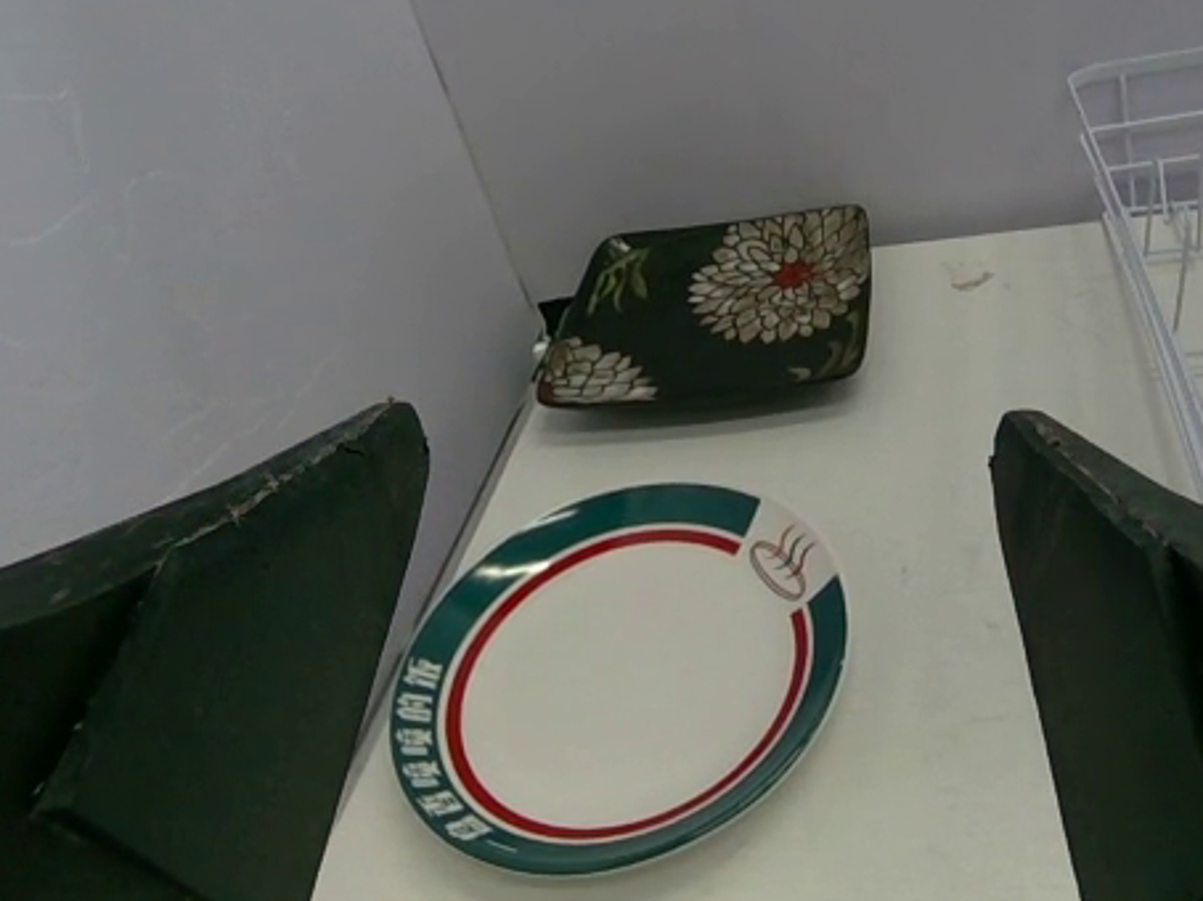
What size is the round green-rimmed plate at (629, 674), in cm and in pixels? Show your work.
Real size ~ 19.5 cm
Edge pixels: (403, 787), (835, 571)
Size in the image = sqrt((835 - 403)**2 + (787 - 571)**2) = 483 px
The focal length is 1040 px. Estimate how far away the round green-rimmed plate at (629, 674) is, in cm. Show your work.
Distance from the camera = focal length * real size / size in the image = 1040 * 19.5 / 483 = 42.0 cm
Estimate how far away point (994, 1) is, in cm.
62.5
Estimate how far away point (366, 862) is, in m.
0.402
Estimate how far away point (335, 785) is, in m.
0.120
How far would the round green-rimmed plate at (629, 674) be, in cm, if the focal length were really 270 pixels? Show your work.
Distance from the camera = focal length * real size / size in the image = 270 * 19.5 / 483 = 10.9 cm
